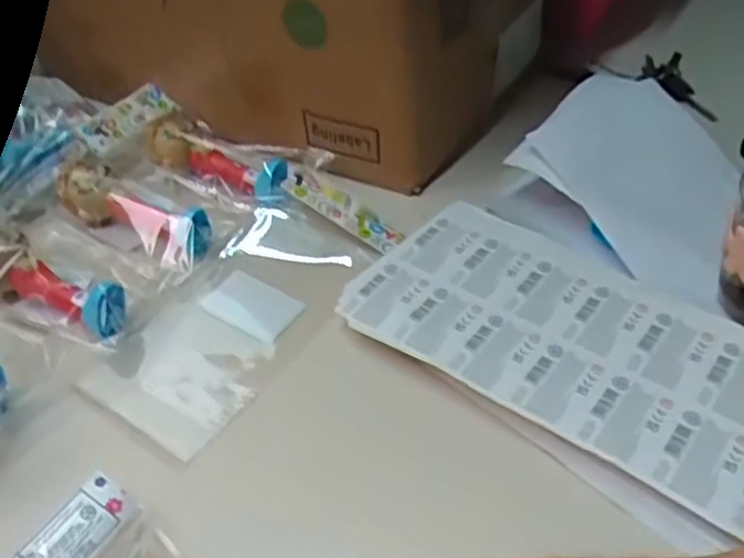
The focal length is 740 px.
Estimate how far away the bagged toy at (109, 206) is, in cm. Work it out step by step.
Endpoints: (57, 180), (208, 248)
Real size ≈ 12.3 cm
Size in the image = sqrt((208 - 57)^2 + (248 - 180)^2) = 166 px
Depth = focal length * real size / size in the image = 740 * 12.3 / 166 = 54.8 cm
